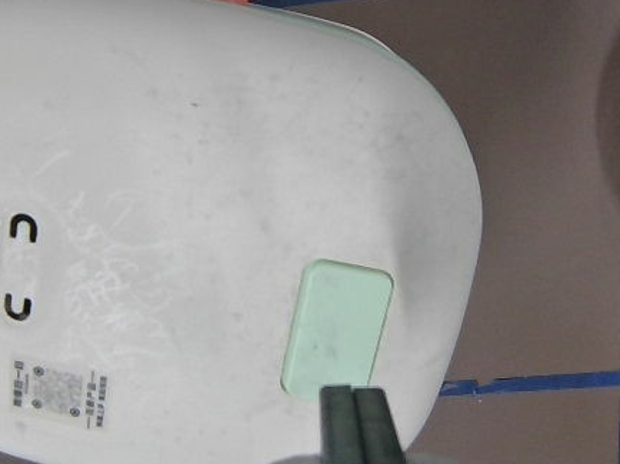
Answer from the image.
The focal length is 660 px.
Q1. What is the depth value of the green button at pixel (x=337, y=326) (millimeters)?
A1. 191 millimeters

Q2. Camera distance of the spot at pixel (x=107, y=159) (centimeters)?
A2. 18.0 centimeters

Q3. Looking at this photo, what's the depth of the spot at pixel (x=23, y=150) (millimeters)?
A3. 181 millimeters

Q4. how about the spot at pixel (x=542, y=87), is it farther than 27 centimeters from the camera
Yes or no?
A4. Yes

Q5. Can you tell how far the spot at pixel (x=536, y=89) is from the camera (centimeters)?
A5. 34.0 centimeters

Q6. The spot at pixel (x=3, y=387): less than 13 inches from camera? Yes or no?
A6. Yes

